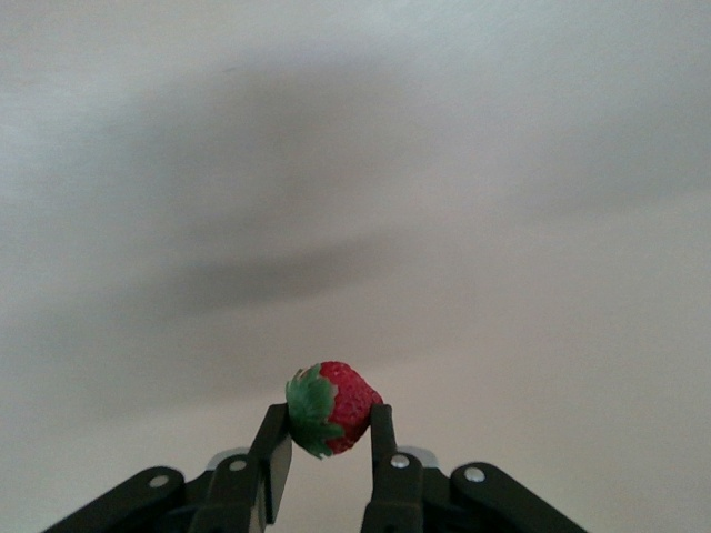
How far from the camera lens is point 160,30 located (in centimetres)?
25.0

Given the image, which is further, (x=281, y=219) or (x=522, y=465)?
(x=522, y=465)

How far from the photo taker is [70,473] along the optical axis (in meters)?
0.436

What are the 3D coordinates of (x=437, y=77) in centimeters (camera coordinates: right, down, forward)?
(4.8, -11.6, 26.1)

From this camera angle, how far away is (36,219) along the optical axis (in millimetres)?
308

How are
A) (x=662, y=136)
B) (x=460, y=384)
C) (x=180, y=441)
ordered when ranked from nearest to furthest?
(x=662, y=136), (x=460, y=384), (x=180, y=441)

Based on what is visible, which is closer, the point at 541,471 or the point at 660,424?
the point at 660,424

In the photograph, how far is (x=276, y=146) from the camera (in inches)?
11.09

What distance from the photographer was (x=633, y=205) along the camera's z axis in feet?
0.973

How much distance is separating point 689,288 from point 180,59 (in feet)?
1.292

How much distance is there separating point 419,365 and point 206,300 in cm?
18.3

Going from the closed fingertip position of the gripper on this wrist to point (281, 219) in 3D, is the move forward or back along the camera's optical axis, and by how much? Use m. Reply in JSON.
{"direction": "forward", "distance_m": 0.142}

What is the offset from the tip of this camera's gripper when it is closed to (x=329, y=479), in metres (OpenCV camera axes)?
(-0.019, 0.155, 0.271)

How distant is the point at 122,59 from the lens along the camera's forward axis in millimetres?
258

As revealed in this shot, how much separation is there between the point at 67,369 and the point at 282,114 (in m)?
0.296

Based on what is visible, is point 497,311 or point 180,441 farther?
point 180,441

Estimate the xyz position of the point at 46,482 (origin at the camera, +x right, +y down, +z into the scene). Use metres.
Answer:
(-0.324, 0.223, 0.443)

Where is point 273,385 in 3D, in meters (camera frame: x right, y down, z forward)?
(-0.074, 0.104, 0.378)

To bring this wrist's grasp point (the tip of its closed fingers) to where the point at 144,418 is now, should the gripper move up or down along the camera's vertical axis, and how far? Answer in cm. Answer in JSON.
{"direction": "down", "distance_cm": 8.0}

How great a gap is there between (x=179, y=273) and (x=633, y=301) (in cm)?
35.3

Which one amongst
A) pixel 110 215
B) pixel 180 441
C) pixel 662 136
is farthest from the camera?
pixel 180 441

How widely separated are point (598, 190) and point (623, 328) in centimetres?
12.5

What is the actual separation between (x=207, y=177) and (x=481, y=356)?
256 millimetres

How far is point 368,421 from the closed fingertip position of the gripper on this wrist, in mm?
20

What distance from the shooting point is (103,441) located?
1.358ft

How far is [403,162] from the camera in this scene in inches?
11.24

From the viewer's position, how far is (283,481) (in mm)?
145
